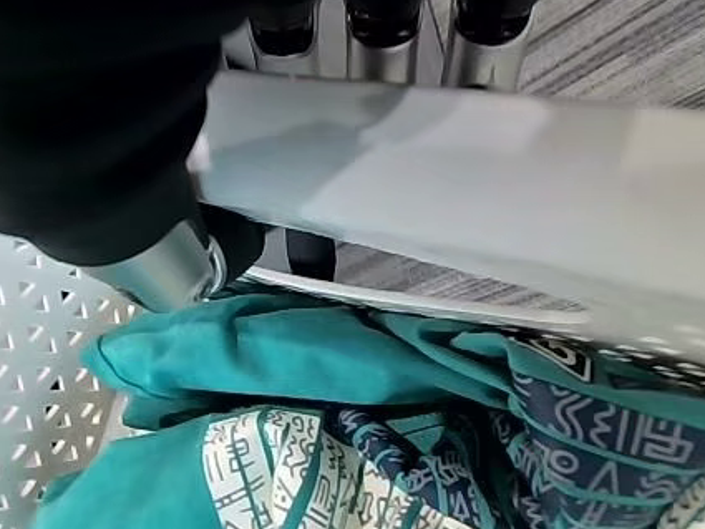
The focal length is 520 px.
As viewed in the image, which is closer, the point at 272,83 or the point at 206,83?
the point at 206,83

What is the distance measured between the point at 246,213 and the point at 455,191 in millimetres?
40

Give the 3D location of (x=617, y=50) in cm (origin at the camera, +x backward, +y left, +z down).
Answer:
(-76.7, -37.7, -30.5)

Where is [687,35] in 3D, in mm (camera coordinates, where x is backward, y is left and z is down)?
(-710, -438, -300)

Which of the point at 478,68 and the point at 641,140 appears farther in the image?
the point at 478,68

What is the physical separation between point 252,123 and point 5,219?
0.05 m

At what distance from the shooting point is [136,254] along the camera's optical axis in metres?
0.08

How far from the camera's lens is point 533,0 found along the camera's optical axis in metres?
0.11

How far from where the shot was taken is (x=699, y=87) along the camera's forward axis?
0.69 m

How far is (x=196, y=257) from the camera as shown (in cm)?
9.7

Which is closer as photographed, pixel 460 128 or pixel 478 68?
pixel 460 128

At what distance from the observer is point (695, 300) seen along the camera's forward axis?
0.08m

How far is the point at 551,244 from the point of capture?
8.4cm

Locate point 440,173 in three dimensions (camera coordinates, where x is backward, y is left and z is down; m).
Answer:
(-0.089, -0.015, -0.015)

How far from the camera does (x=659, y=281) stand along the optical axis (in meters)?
0.08

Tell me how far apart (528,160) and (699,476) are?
95 millimetres

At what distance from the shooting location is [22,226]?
2.71 inches

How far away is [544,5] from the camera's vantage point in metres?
0.86

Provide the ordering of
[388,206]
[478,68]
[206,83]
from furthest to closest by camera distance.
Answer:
1. [478,68]
2. [388,206]
3. [206,83]

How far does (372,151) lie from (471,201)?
0.77 inches

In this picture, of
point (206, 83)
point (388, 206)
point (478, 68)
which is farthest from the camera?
point (478, 68)

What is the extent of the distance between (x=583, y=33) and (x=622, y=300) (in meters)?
0.86
